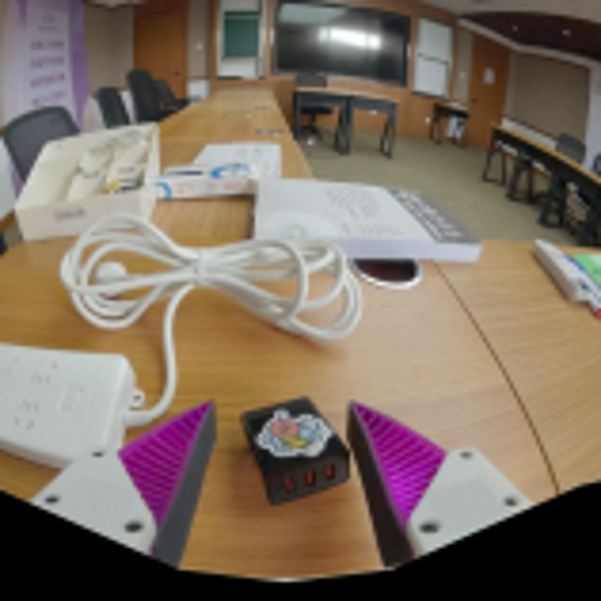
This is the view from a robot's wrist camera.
depth to the point at column 378, row 382 (cm)	24.1
viewer distance to the point at column 332, row 290 (cm)	24.9
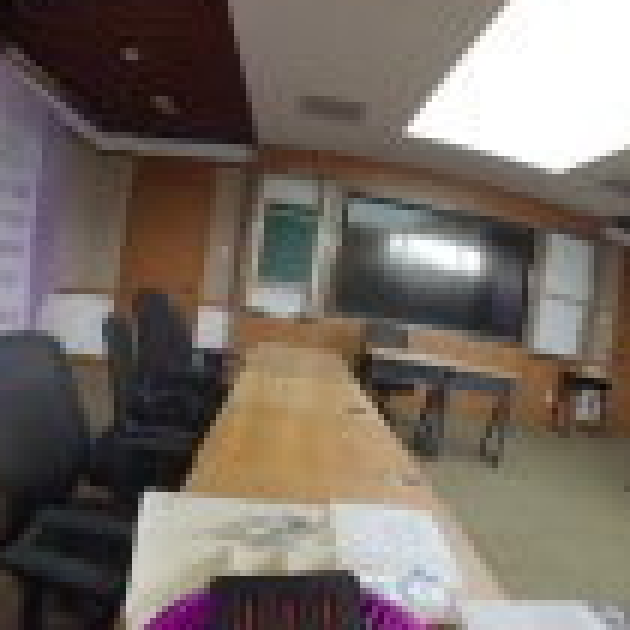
depth to the point at column 609, row 423 (cm)	601.6
viewer distance to the point at column 423, row 33 (cm)	254.2
